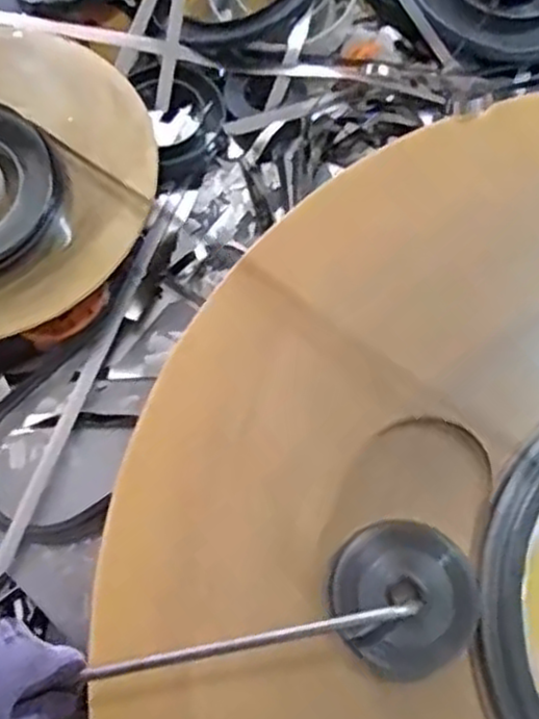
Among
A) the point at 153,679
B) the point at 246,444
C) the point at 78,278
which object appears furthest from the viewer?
the point at 78,278

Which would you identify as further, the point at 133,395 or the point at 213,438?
the point at 133,395

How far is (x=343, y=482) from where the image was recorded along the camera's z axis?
19.99 inches

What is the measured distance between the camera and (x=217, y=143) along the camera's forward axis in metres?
0.67

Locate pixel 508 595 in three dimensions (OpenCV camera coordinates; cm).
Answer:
(15.2, 15.0, 47.4)

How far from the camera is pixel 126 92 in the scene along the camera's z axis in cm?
65.1

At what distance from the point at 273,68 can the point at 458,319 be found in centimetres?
29.4

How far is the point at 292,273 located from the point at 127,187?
0.16 m

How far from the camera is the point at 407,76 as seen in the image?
2.232 feet

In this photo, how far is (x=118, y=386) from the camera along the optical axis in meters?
0.60

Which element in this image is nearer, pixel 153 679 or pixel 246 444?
pixel 153 679

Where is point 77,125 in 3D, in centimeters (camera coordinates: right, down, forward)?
(-15.9, -19.2, 63.2)

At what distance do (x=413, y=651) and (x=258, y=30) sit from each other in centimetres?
51.9

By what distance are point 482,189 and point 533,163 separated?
0.05 m

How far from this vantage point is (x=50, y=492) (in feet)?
1.89

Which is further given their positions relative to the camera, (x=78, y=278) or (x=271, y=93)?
(x=271, y=93)

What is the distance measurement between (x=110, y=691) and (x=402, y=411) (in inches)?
10.45

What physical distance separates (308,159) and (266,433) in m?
0.27

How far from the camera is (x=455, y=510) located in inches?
19.72

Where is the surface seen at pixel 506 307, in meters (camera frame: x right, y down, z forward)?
(0.171, -0.037, 0.549)

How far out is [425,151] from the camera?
0.59m

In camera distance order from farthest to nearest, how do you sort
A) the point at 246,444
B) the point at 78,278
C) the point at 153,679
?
1. the point at 78,278
2. the point at 246,444
3. the point at 153,679

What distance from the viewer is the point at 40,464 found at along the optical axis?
567 millimetres
